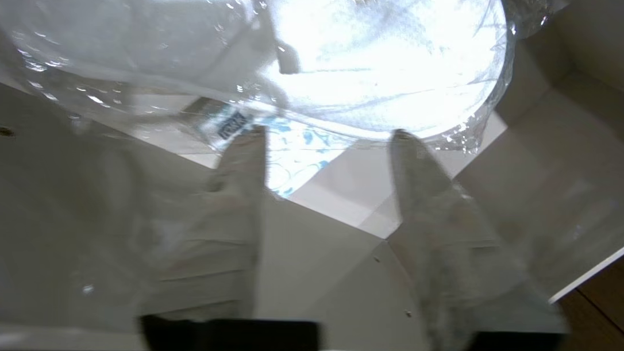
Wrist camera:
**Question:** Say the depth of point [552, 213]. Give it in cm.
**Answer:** 33.2 cm

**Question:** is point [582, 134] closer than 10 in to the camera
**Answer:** no

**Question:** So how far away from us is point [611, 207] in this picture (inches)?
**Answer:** 11.9 in

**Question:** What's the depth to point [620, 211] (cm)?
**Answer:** 29.7 cm

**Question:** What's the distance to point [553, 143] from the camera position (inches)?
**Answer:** 13.7 in

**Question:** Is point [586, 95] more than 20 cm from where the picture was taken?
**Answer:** yes

